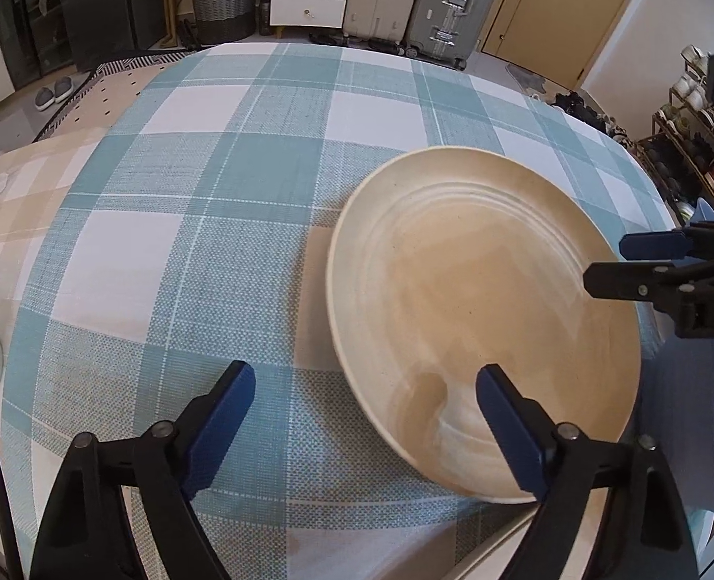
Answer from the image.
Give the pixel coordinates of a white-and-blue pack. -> No white-and-blue pack in this image
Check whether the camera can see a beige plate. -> Yes
